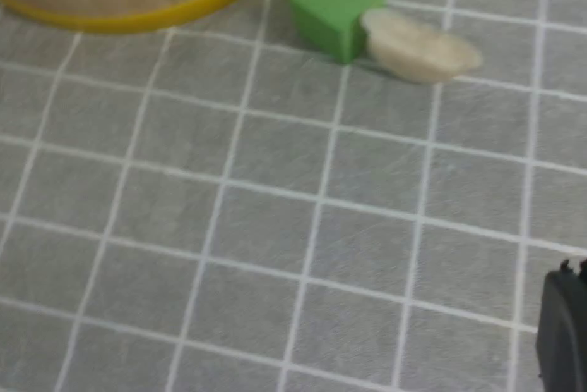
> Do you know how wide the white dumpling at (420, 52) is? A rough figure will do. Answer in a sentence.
It measures about 1 in.
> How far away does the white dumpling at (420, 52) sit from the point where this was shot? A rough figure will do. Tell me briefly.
11 in or so.
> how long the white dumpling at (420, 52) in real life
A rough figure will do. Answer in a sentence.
It measures roughly 2 in.
